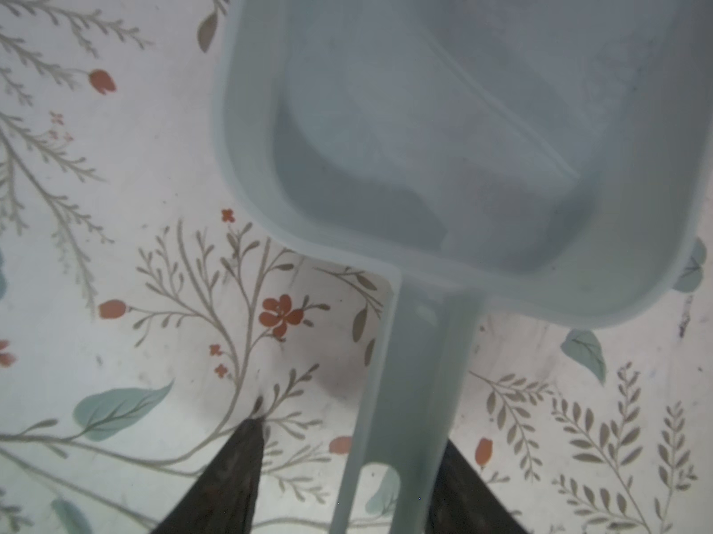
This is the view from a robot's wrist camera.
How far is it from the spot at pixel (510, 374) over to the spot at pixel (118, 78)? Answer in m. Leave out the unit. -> 0.151
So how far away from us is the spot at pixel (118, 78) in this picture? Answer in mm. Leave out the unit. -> 81
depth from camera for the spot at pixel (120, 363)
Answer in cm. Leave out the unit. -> 9.2
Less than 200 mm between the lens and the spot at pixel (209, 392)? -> Yes
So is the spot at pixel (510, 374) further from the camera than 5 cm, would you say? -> Yes
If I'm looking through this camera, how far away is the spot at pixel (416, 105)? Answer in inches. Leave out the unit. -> 3.6
